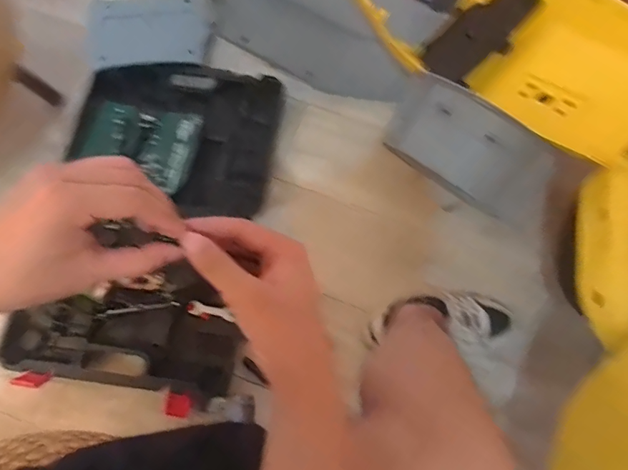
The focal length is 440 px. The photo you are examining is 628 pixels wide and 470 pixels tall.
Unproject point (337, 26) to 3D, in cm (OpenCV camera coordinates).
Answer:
(4.9, -44.3, 94.5)

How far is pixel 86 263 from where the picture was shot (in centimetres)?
27.6

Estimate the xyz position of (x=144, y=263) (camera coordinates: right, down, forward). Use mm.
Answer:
(-113, 19, 297)

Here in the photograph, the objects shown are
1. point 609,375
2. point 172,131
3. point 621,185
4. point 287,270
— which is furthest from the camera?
point 172,131

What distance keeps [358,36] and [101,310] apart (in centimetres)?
75.9

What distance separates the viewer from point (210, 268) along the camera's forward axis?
305 mm

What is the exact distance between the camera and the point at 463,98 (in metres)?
0.726

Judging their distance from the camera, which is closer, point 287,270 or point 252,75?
point 287,270

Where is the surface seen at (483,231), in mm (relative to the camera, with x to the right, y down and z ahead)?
(357, -7, 937)

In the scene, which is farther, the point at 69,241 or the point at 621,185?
the point at 621,185

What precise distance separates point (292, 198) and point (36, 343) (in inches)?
21.35

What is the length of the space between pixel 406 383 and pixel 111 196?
292 millimetres

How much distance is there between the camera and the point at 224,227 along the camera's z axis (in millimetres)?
329

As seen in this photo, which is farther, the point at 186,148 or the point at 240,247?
the point at 186,148

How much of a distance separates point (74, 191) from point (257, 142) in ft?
2.382

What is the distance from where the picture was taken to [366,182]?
3.052 ft

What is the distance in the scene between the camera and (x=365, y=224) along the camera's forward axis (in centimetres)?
93.7

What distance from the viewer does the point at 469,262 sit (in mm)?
938

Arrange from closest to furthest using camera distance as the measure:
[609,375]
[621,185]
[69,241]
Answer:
[69,241]
[609,375]
[621,185]

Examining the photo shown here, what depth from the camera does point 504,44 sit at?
0.880m

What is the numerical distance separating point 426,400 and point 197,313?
0.549m

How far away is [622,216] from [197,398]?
2.419 feet

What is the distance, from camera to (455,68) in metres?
0.910
